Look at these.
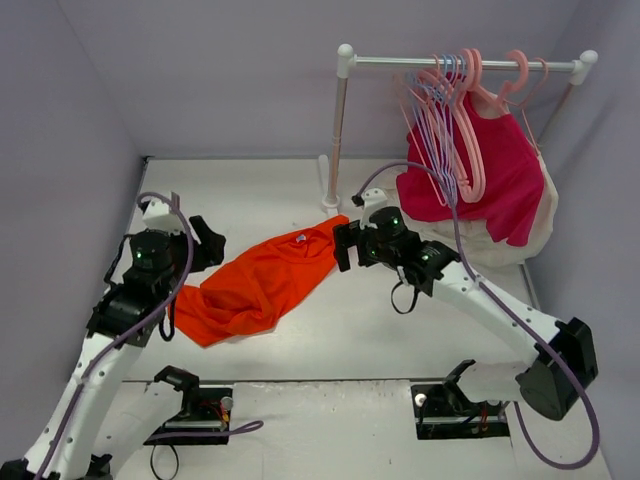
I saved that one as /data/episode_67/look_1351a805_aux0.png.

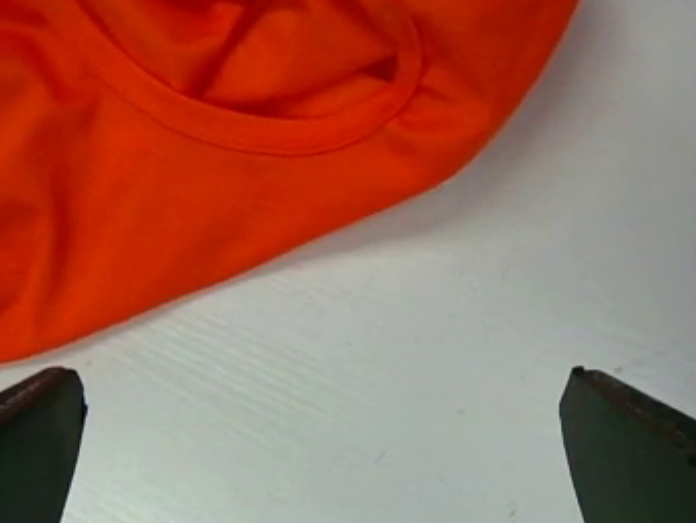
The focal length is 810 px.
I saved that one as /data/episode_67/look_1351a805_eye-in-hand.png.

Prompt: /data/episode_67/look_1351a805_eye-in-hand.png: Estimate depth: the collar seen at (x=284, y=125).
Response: The camera is 31.2 centimetres from the collar seen at (x=284, y=125).

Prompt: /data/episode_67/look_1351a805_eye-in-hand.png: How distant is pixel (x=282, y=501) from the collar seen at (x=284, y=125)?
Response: The distance is about 14.9 centimetres.

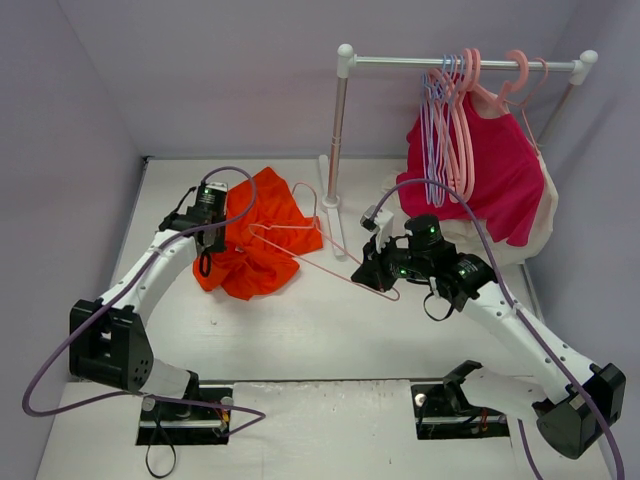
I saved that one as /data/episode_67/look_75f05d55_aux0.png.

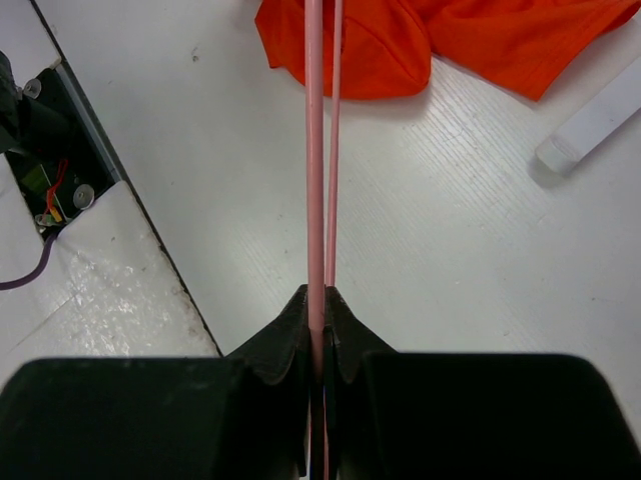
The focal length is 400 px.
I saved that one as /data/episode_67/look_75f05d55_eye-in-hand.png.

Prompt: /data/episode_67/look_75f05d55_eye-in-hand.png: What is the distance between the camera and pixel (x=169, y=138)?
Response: I'd estimate 43.1 centimetres.

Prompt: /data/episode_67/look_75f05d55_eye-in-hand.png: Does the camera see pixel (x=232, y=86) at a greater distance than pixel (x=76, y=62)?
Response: no

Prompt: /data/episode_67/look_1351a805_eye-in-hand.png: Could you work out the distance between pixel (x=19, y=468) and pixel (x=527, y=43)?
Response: roughly 22.5 centimetres

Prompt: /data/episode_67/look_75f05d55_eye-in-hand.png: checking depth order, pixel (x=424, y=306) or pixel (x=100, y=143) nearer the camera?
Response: Pixel (x=424, y=306) is closest.

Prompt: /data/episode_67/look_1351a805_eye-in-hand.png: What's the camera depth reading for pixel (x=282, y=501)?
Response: 32.1 centimetres or so.

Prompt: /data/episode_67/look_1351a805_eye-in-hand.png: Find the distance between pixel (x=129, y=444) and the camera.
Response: The depth is 32.9 centimetres.

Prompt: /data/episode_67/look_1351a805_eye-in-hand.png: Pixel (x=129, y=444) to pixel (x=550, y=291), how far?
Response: About 18.2 centimetres, straight-line.

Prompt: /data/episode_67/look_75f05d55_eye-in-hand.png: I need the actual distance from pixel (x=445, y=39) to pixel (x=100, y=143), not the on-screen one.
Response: About 38.8 centimetres apart.

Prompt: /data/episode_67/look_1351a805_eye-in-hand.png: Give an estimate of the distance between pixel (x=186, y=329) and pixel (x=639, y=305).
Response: About 18.2 centimetres, straight-line.

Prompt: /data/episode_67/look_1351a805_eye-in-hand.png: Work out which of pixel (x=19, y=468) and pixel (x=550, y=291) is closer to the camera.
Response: Should be pixel (x=19, y=468).

